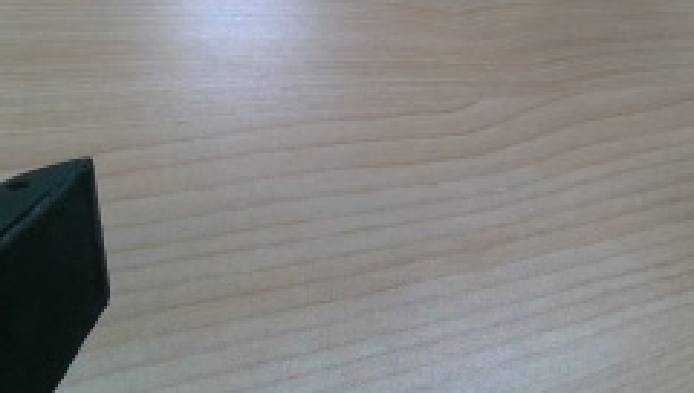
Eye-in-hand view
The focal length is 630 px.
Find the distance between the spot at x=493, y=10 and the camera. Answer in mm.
Its depth is about 236 mm.

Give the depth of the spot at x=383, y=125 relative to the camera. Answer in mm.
The camera is 181 mm from the spot at x=383, y=125.

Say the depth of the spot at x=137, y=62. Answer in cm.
I'd estimate 17.8 cm.

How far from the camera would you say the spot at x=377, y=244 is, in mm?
Its depth is about 154 mm.

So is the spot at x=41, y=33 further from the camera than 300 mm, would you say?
no

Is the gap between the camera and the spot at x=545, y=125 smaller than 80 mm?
no

